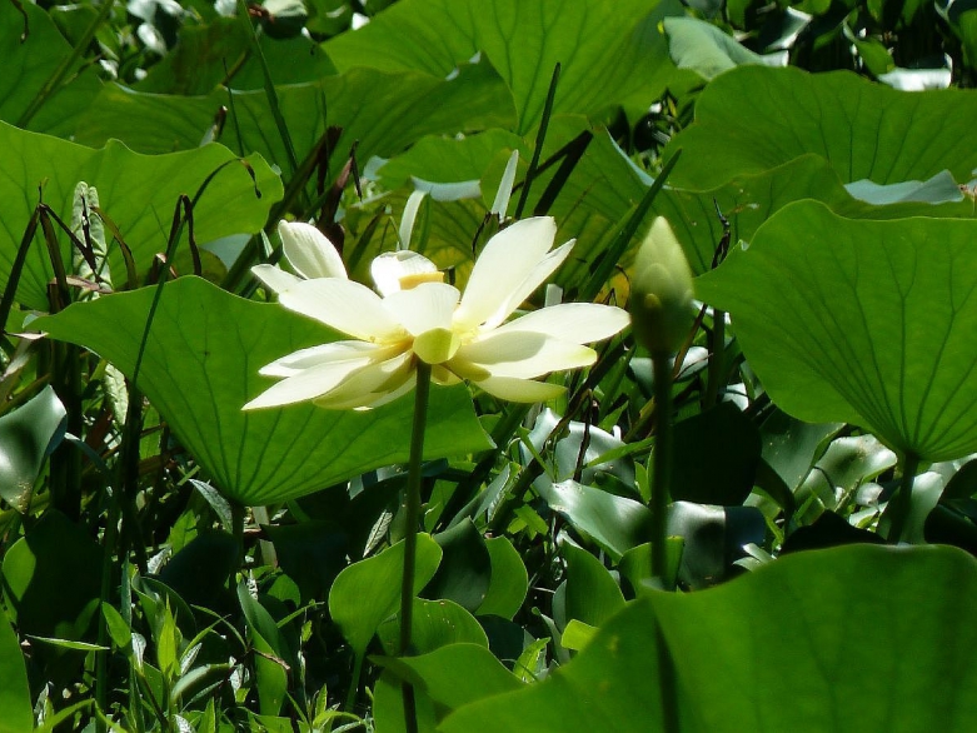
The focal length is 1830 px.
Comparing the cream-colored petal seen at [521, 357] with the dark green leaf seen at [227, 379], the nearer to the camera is the cream-colored petal.
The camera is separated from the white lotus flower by 90.1 centimetres.
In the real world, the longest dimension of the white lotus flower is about 18.7 centimetres.
